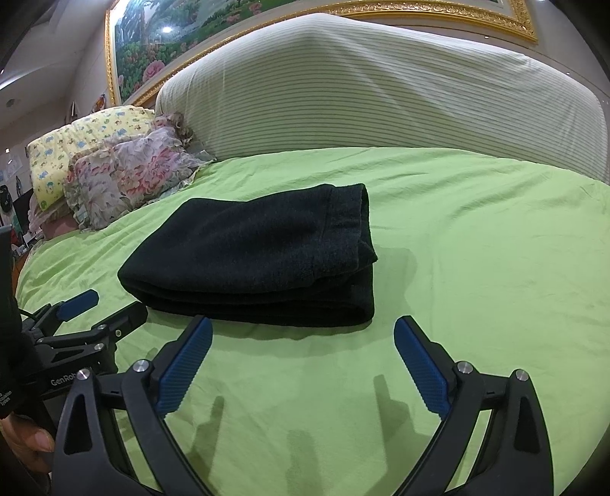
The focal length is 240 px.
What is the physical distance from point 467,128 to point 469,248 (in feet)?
1.06

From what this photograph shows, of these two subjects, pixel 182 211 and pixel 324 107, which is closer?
pixel 182 211

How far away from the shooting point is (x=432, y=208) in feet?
0.84

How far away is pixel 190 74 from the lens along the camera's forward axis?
0.47m

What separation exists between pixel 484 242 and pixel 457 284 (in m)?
0.07

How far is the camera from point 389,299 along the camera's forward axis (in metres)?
0.18

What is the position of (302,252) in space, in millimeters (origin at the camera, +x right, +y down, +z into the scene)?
(0, -1, 163)

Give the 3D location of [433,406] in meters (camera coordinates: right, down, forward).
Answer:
(0.049, 0.058, 0.065)

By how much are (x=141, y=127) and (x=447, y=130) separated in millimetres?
843

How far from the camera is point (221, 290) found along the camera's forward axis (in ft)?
0.54

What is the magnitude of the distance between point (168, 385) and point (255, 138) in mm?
566

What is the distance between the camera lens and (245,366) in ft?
0.51

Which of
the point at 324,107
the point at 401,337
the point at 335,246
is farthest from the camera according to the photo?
the point at 324,107

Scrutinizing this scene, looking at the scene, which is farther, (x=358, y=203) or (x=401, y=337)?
(x=358, y=203)

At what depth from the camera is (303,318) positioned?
17.2cm

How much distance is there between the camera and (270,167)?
0.45 m

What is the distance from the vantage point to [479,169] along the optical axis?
0.30 m

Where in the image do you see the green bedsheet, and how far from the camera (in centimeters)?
(476, 248), 18.7 centimeters

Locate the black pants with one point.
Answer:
(259, 260)
